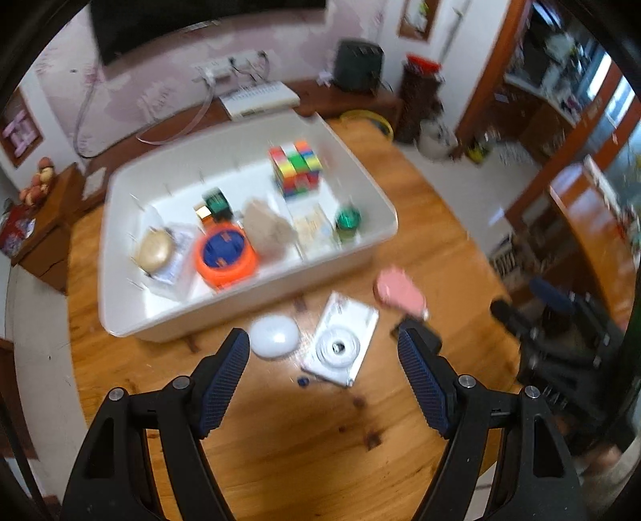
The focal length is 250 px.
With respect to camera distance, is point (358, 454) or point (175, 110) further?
point (175, 110)

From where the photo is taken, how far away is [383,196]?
0.24 metres

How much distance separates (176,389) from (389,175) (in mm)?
400

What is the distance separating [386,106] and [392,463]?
4.533 ft

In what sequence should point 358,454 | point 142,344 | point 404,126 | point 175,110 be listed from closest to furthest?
point 358,454 < point 142,344 < point 175,110 < point 404,126

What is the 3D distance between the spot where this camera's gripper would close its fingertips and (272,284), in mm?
95

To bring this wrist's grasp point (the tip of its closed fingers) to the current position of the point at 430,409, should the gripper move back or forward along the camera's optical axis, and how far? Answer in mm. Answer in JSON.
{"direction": "back", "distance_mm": 57}

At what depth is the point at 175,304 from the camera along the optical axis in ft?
0.84

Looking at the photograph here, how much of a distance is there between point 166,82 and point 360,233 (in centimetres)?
122.2

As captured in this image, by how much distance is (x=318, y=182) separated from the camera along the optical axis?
323 millimetres

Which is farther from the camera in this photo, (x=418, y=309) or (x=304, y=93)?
(x=304, y=93)

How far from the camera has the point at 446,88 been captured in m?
1.11

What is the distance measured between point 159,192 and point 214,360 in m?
0.34

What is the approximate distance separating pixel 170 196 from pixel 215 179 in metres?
0.08

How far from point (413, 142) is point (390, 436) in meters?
1.65

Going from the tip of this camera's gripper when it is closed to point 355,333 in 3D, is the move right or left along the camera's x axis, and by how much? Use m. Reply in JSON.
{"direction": "right", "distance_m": 0.035}

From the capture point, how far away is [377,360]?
0.828ft

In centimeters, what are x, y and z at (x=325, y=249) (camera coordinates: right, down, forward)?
(0.5, -2.2, 29.6)

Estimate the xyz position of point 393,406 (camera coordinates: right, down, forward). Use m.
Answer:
(0.079, 0.151, 0.230)

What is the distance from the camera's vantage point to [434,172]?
1.33 meters

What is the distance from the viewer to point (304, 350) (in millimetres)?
251

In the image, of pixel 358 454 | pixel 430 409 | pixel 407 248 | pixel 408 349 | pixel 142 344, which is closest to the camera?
pixel 430 409

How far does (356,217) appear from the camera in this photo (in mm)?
275

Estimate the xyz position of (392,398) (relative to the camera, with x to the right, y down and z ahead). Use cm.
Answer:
(7.7, 14.3, 23.4)

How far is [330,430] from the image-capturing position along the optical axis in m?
0.22

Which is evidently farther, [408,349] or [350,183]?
[350,183]

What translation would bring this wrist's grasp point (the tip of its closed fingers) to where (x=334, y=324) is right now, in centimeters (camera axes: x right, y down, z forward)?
(1.4, 2.2, 11.6)
